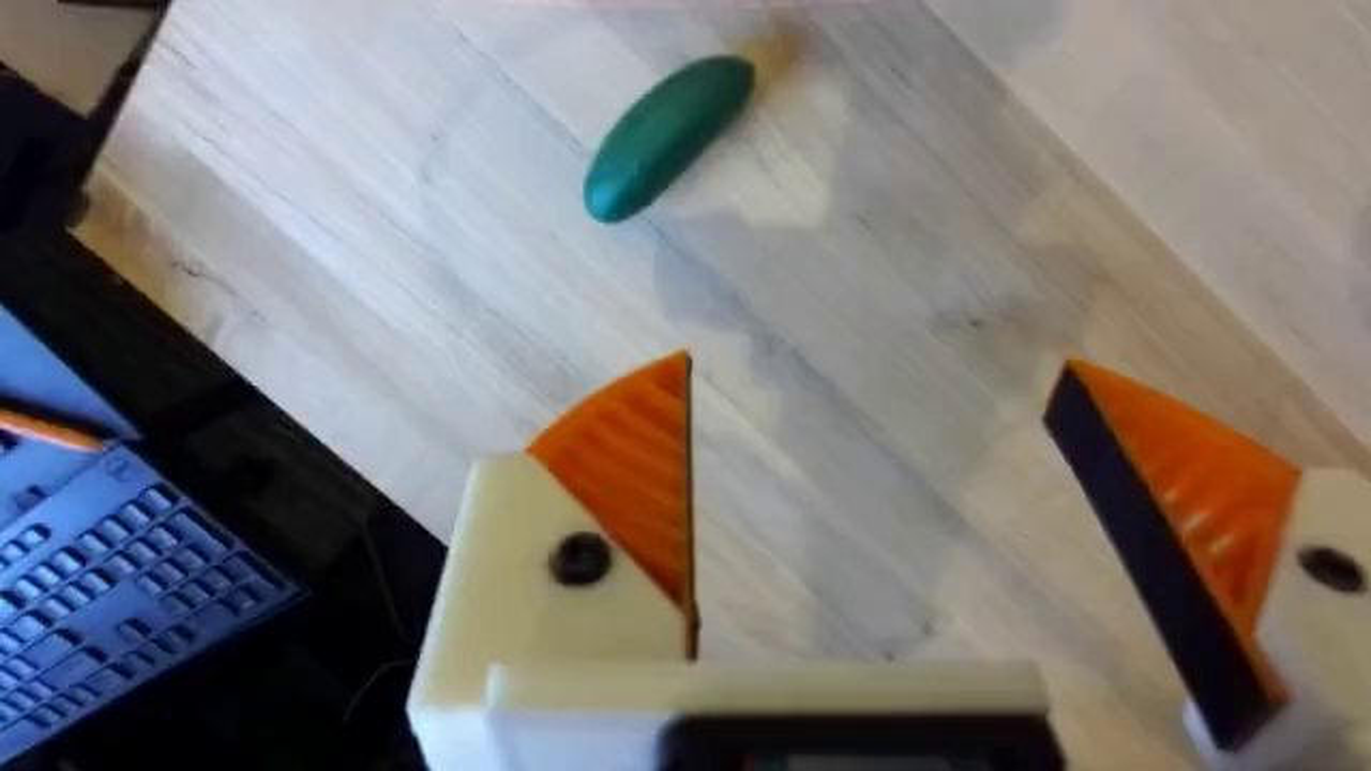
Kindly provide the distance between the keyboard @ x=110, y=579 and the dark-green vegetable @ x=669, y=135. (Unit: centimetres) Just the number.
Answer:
43.1
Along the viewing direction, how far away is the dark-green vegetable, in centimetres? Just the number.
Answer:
33.6
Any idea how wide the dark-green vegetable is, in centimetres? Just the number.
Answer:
3.6
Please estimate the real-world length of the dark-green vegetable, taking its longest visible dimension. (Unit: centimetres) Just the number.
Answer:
9.4
